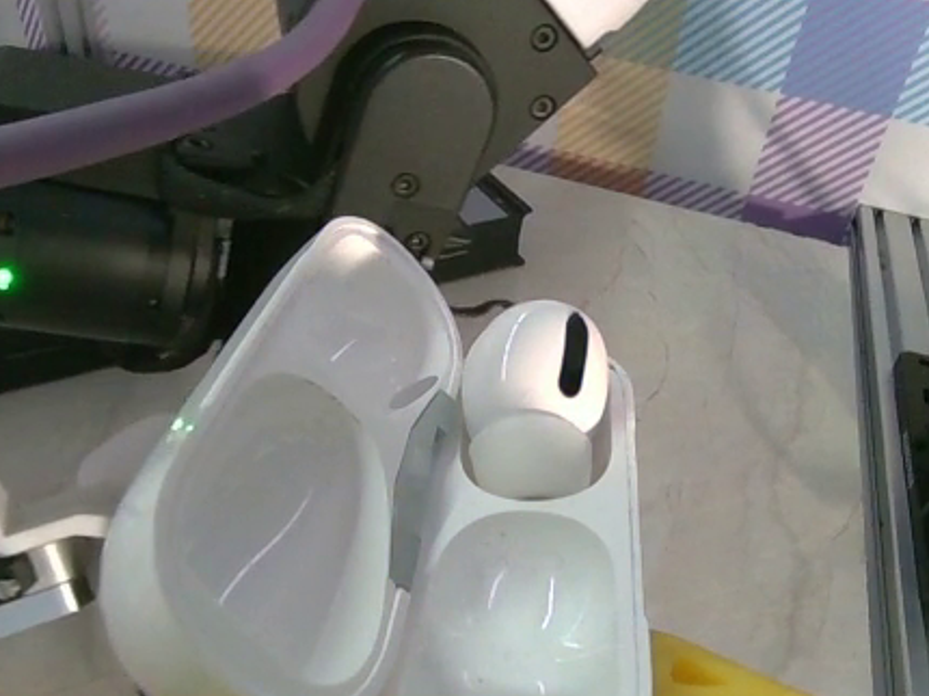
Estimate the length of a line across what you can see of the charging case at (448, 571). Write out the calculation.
True span ≈ 3.9 cm
Endpoints: (180, 415), (650, 690)
Span in the image = √((650 − 180)² + (690 − 415)²) = 545 px
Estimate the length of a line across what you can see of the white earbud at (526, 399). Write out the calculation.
True span ≈ 1.4 cm
Endpoints: (463, 399), (606, 399)
Span in the image = 606 − 463 = 143 px
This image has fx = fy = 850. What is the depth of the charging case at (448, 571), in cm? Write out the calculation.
Depth = focal length × true span ÷ span in the image = 850 × 3.9 ÷ 545 = 6.1 cm
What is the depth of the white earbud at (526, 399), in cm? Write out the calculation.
Depth = focal length × true span ÷ span in the image = 850 × 1.4 ÷ 143 = 8.3 cm
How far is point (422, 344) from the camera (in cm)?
9.1
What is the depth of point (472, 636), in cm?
6.8
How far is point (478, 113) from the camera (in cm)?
19.2
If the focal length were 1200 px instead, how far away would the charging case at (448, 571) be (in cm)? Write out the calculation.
Depth = focal length × true span ÷ span in the image = 1200 × 3.9 ÷ 545 = 8.6 cm
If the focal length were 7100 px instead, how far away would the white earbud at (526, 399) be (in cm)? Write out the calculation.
Depth = focal length × true span ÷ span in the image = 7100 × 1.4 ÷ 143 = 69.5 cm
